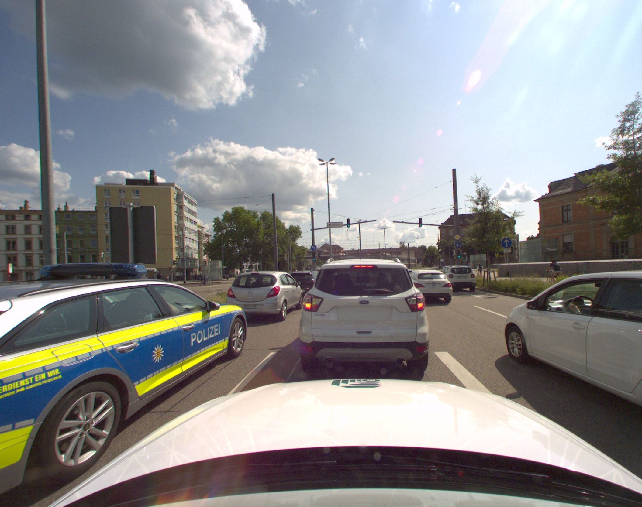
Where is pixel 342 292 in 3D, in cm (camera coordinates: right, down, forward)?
(29, 48, 368)

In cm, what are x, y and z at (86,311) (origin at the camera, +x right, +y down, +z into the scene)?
(-198, 50, 273)

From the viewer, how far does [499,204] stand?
17939 millimetres

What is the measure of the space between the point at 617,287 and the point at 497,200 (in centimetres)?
1782

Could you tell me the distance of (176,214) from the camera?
261 ft

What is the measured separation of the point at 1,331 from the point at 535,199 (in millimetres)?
54666

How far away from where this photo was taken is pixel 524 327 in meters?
4.09

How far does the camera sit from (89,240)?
74018 mm

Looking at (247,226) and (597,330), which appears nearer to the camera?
(597,330)

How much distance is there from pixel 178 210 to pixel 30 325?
85943 mm

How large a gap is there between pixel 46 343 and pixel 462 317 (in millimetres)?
8829

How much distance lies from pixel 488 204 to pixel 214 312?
1984 cm

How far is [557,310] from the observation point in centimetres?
360

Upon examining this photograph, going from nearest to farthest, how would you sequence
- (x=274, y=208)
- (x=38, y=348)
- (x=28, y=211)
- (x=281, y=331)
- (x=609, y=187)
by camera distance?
1. (x=38, y=348)
2. (x=281, y=331)
3. (x=609, y=187)
4. (x=274, y=208)
5. (x=28, y=211)

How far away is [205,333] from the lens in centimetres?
418

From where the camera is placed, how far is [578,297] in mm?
3628

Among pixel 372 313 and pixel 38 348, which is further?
pixel 372 313

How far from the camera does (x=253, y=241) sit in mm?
82682

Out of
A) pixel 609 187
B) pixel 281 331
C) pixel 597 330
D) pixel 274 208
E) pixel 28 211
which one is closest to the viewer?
pixel 597 330

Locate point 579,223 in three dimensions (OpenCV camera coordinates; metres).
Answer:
(35.59, -4.13, 37.07)

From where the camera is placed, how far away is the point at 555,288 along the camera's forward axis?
3.70 m

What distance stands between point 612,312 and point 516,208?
18224 millimetres

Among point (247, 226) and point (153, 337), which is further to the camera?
point (247, 226)
